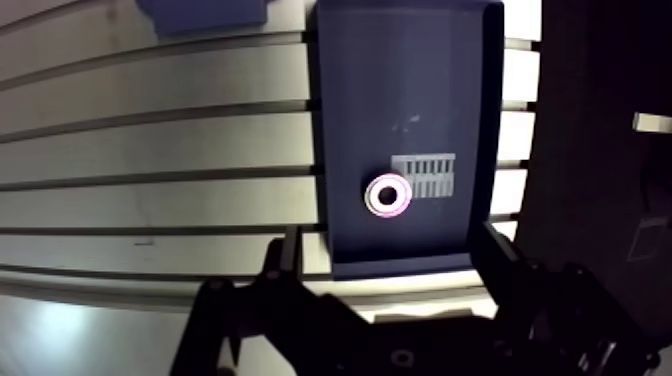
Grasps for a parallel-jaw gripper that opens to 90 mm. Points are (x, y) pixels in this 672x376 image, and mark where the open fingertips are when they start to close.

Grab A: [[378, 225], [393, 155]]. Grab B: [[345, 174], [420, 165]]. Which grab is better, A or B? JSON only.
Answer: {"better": "A", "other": "slips"}

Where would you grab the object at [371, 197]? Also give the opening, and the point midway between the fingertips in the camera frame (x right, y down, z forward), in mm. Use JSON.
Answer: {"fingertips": [[353, 207], [420, 177]], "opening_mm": 57, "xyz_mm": [50, 0, 288]}

